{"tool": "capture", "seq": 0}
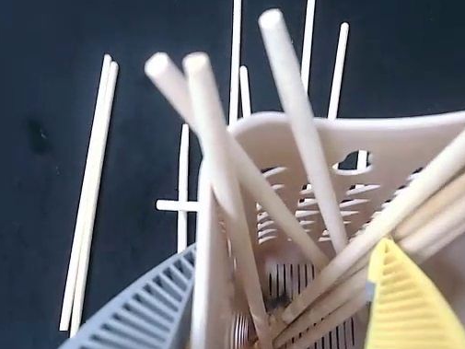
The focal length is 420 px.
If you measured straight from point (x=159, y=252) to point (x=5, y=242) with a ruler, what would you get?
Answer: 3.7 inches
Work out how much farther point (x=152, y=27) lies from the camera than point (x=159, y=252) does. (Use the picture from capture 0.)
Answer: 1.7 inches
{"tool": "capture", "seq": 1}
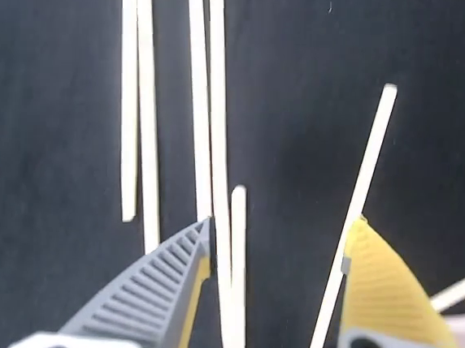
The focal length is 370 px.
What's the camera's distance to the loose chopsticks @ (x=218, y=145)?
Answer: 6.5 inches
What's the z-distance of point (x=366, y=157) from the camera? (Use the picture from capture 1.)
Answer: 6.5 inches
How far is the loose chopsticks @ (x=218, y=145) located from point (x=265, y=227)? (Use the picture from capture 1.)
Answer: 1.7 inches
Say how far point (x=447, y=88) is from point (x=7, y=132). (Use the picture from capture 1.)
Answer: 7.6 inches
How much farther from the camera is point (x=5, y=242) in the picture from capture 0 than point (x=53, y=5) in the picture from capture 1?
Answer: 3.7 inches
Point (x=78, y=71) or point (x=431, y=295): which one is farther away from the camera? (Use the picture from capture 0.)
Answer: point (x=78, y=71)
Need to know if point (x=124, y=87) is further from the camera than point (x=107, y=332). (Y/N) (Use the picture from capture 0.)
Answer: Y
